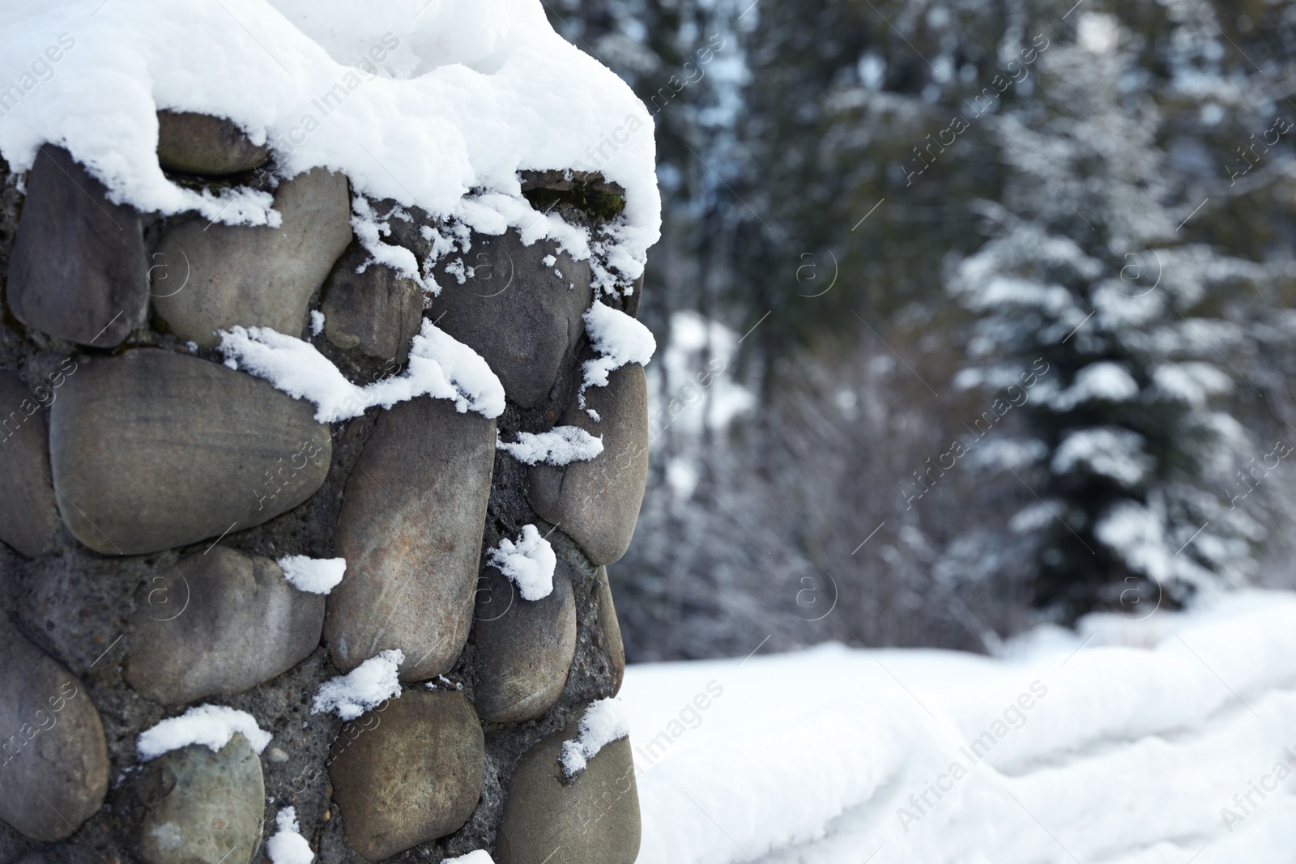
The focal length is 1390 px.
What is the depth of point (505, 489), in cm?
109.9
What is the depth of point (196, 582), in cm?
90.8
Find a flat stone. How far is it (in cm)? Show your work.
Pixel: (176, 453)
Endpoints: (52, 453), (330, 449)
Apparent size = sqrt((330 - 52)**2 + (453 - 449)**2) = 278 px
True size ~ 17.6 cm
Distance from the camera = focal length * true size / apparent size = 1390 * 17.6 / 278 = 88.0 cm
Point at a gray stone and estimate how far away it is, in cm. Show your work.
Pixel: (412, 539)
Endpoints: (402, 679), (441, 399)
Apparent size = sqrt((441 - 402)**2 + (679 - 399)**2) = 283 px
True size ~ 20.5 cm
Distance from the camera = focal length * true size / apparent size = 1390 * 20.5 / 283 = 100.7 cm
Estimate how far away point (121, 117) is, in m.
0.850
